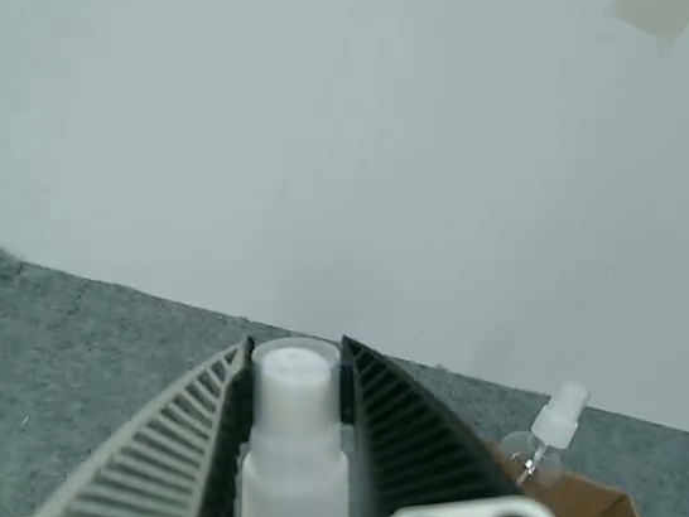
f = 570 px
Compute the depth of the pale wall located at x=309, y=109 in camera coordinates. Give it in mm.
Approx. 431 mm.
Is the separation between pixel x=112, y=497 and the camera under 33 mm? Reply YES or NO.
NO.
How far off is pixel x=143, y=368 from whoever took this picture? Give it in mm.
Approx. 445 mm.
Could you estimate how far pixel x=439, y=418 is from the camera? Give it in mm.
Approx. 98 mm.
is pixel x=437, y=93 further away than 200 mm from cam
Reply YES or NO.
YES.
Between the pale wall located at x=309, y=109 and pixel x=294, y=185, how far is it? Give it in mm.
Approx. 65 mm.
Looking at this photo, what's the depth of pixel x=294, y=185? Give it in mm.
Approx. 466 mm.
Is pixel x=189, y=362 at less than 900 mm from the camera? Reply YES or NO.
YES.
